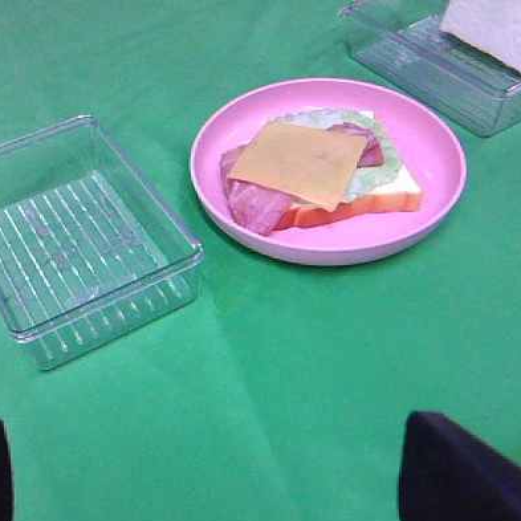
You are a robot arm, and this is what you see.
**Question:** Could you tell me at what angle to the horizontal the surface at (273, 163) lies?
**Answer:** Approx. 2 degrees

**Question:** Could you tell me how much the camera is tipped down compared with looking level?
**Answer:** Approx. 47 degrees

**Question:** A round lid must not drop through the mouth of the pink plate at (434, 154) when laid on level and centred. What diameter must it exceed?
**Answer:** Approx. 19.4cm

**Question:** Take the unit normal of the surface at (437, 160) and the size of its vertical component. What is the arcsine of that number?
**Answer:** Approx. 43 degrees

